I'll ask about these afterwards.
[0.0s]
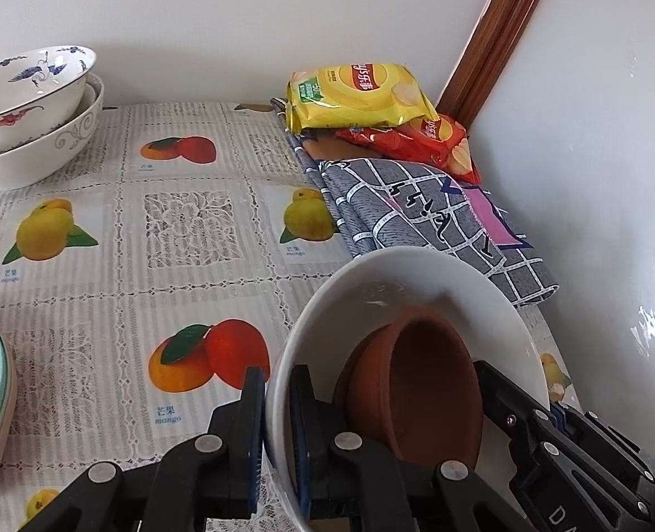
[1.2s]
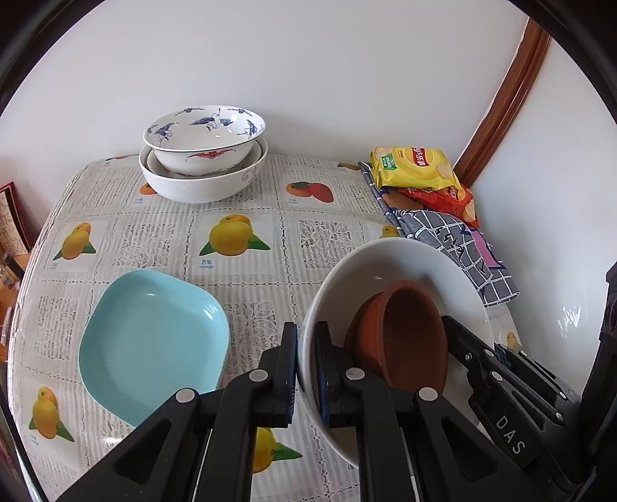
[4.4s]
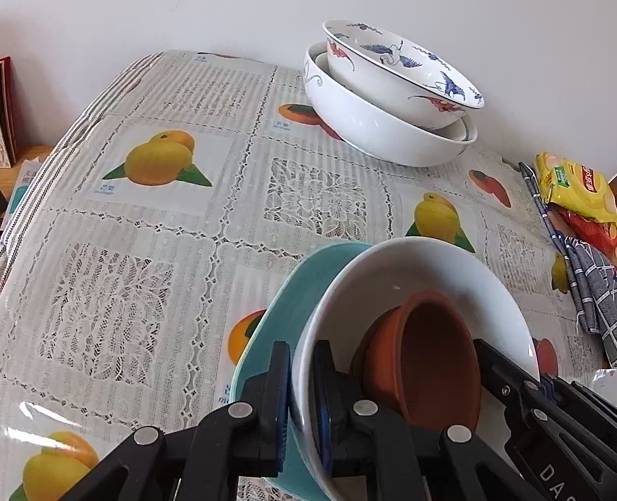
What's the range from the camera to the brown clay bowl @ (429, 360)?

roughly 12.4 centimetres

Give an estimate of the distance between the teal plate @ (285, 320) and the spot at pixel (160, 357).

roughly 7.4 centimetres

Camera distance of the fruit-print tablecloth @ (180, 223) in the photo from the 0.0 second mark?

roughly 27.8 centimetres

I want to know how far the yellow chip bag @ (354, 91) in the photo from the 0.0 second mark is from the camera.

roughly 38.7 centimetres

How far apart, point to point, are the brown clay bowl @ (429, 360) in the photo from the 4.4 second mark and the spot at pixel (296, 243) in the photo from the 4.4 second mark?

roughly 12.0 centimetres

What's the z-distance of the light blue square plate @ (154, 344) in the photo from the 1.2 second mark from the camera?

roughly 19.1 centimetres

